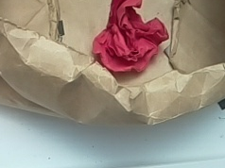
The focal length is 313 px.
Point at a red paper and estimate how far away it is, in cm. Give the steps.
Position in the image: (129, 32)
Endpoints: (107, 21), (156, 54)
Apparent size = √((156 − 107)² + (54 − 21)²) = 59 px
Actual size ≈ 4.9 cm
Distance from the camera = focal length × actual size ÷ apparent size = 313 × 4.9 ÷ 59 = 26.0 cm
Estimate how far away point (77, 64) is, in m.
0.17
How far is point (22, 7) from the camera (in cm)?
28.0
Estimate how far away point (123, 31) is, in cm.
24.9
